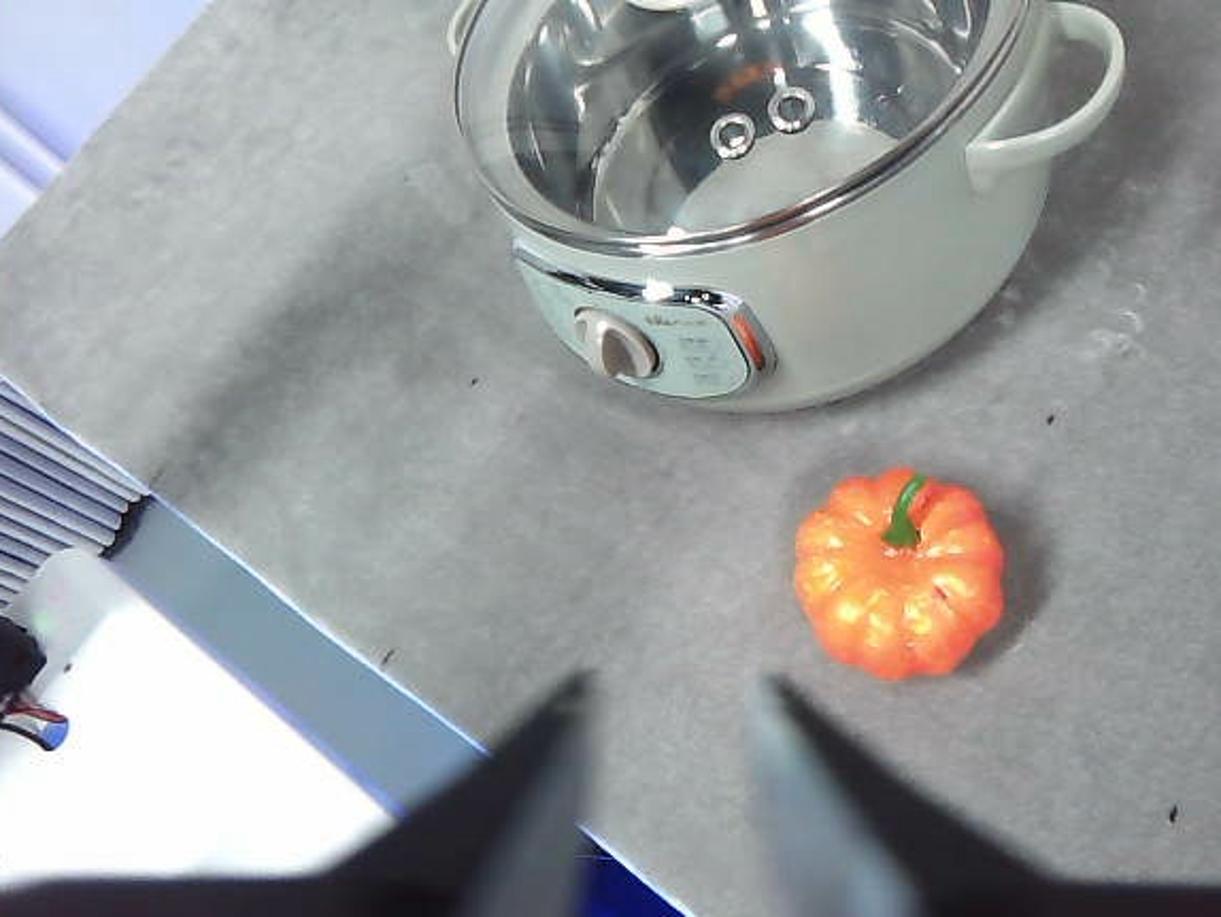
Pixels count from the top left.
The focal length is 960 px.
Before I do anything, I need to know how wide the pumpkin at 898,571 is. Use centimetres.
7.6 centimetres

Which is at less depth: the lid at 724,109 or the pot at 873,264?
the pot

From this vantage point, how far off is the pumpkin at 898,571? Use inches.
13.9 inches

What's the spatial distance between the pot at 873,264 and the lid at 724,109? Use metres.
0.205 metres

